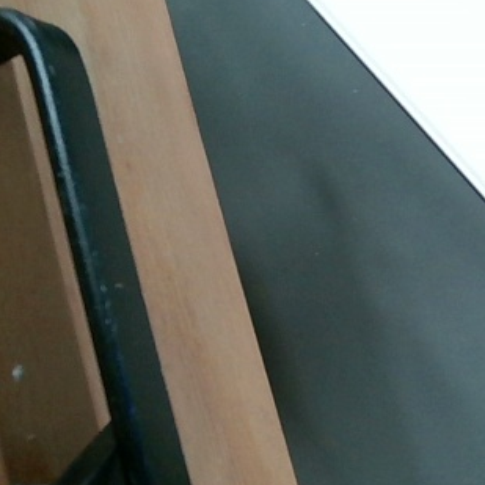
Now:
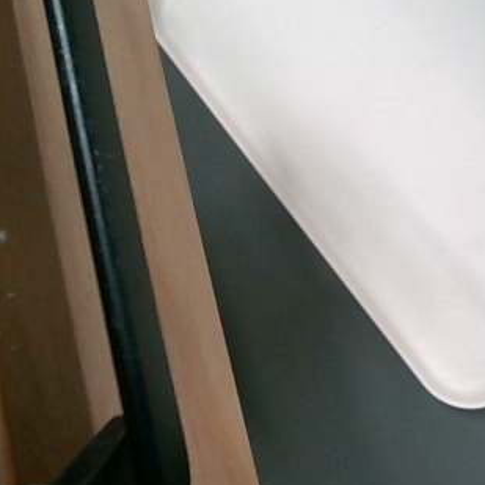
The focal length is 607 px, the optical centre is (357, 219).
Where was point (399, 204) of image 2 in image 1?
out of view
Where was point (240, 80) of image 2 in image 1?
[409, 43]
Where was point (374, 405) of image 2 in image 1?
out of view
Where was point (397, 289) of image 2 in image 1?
out of view
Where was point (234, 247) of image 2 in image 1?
[411, 229]
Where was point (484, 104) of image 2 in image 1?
out of view
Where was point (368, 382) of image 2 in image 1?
out of view
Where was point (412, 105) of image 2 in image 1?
out of view
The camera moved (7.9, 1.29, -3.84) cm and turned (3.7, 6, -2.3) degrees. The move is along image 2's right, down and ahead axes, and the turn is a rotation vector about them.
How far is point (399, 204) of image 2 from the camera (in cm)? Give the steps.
In image 1: out of view, so can't triangulate
Depth by eye ≈ 39.5 cm
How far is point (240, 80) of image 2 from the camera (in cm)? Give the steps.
In image 1: (409, 43)
Lens distortion: small
Corrected for the turn = (409, 43) rotated by (-3.7, -6, 2.3) degrees = (351, 86)
Parallax in x = 351 - 240 = 111 px
Pixels from centre = 351 - 357 = -6 px
Depth = (focal length × move right - pixels from centre × move ahead) / parallax = (607 × 7.9 - (-6) × (-3.84)) / 111 = (4795.3 - 23.04) / 111 = 4772.26 / 111 = 43.0 cm
